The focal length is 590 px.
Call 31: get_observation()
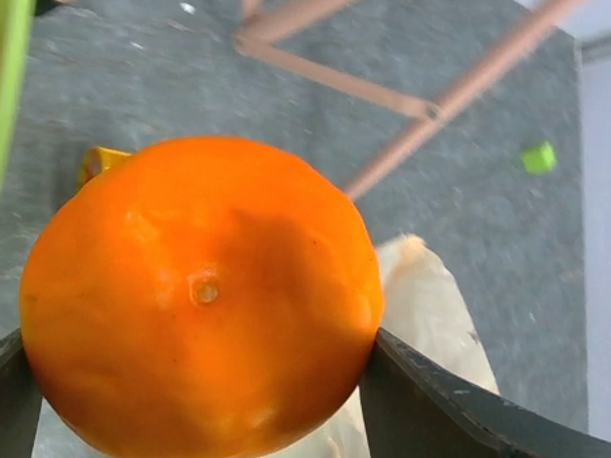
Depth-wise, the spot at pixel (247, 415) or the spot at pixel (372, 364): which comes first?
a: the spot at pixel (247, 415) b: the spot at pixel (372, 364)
a
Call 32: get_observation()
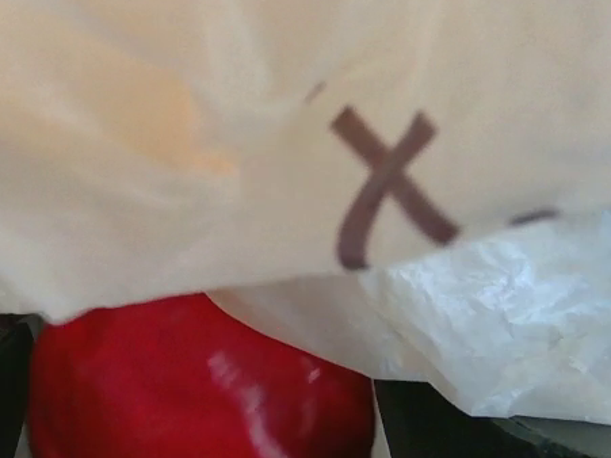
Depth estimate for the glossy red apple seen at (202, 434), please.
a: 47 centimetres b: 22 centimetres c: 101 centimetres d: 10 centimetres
d
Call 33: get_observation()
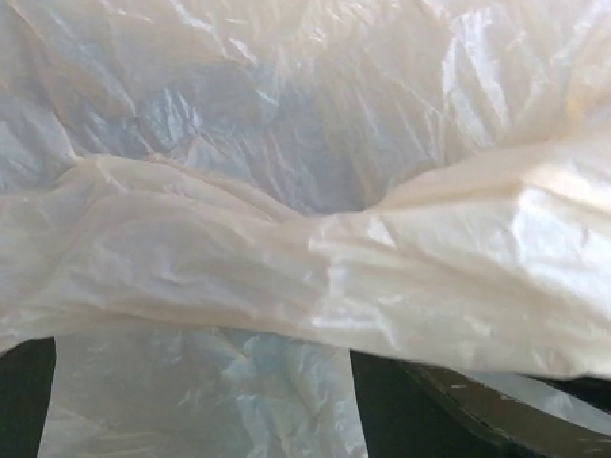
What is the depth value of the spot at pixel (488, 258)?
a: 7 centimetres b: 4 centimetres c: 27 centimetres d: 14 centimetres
d
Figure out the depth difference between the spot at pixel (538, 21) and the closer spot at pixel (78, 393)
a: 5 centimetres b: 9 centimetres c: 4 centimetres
a
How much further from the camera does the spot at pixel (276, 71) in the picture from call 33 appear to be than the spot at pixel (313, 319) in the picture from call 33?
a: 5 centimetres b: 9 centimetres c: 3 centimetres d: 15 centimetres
b
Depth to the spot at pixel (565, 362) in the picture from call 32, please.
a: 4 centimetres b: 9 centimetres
b
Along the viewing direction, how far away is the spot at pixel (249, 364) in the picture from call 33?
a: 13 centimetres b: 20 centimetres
b
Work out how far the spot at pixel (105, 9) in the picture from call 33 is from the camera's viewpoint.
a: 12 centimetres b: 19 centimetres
b
